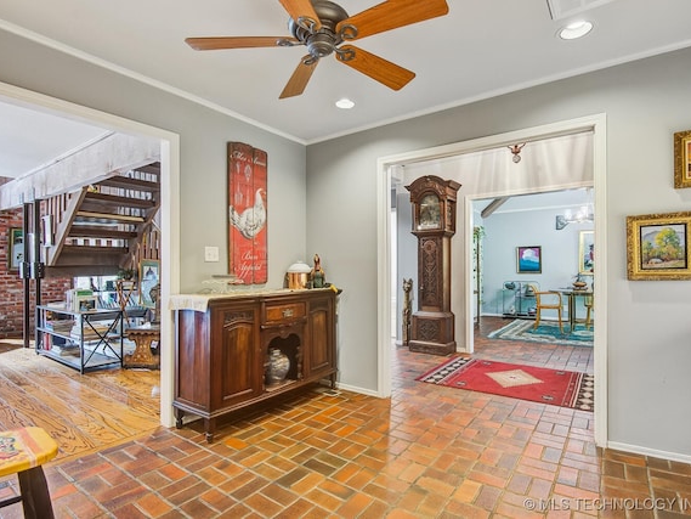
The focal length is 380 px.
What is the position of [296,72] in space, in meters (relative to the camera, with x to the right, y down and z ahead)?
(-0.27, -1.03, 2.09)

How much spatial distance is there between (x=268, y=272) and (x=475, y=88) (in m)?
2.45

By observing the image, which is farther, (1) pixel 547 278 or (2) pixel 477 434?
(1) pixel 547 278

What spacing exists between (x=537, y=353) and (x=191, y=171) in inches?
200

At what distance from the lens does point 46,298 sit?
6.90 metres

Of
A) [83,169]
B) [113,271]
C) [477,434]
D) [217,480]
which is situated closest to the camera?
[217,480]

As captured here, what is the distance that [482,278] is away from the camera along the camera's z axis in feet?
32.5

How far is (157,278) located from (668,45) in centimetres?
582

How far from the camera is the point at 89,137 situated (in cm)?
430

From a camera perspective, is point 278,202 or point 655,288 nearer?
point 655,288

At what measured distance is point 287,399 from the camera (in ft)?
11.5

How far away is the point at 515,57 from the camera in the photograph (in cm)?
248

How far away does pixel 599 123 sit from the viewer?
2546 millimetres

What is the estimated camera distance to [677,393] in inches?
91.2

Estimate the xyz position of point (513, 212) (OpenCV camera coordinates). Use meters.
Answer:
(4.33, -1.22, 9.57)

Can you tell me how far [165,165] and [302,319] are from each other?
167cm

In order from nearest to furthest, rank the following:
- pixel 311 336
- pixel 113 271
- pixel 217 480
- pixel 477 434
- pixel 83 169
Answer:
pixel 217 480
pixel 477 434
pixel 311 336
pixel 83 169
pixel 113 271

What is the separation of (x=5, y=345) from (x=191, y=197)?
17.5ft

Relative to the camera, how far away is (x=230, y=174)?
11.0 ft

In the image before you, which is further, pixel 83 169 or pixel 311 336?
pixel 83 169

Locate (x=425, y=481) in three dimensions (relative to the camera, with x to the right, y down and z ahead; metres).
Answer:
(0.47, 1.29, 2.16)

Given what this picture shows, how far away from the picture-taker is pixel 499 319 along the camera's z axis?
361 inches

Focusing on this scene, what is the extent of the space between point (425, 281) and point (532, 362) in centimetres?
175
